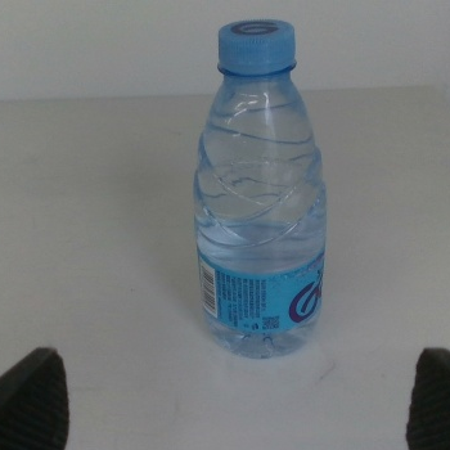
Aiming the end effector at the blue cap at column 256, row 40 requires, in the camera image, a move up.
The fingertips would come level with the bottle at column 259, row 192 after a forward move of 141 mm.
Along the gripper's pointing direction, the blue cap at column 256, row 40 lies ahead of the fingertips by 134 mm.
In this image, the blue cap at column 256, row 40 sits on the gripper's right.
